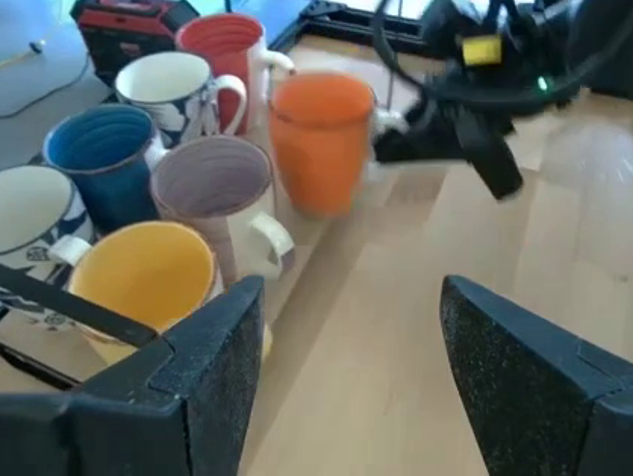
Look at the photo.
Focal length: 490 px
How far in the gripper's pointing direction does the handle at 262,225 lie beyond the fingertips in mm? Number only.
216
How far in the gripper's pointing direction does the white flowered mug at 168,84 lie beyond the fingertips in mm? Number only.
354
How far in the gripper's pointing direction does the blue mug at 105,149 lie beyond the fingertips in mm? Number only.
300
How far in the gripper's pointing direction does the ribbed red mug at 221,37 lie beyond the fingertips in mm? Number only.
431
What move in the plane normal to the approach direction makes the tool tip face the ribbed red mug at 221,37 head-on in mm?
left by 97, up by 49
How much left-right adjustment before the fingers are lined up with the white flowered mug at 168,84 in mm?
left by 134
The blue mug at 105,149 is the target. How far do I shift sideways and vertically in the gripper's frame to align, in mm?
left by 178, down by 37
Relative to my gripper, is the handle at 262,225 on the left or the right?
left
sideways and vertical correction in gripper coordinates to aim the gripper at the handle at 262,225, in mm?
left by 41, down by 70
